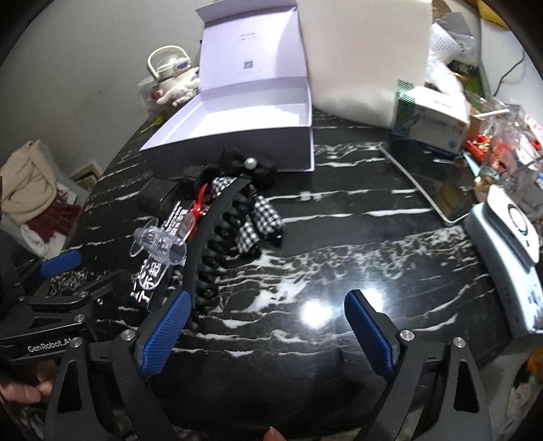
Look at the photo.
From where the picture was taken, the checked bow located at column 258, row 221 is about 182 mm away.
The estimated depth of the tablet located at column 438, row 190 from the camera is 182 mm.
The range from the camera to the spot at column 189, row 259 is 154 mm.
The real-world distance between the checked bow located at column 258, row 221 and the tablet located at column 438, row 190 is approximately 212 mm.
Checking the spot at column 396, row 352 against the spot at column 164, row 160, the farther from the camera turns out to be the spot at column 164, row 160.
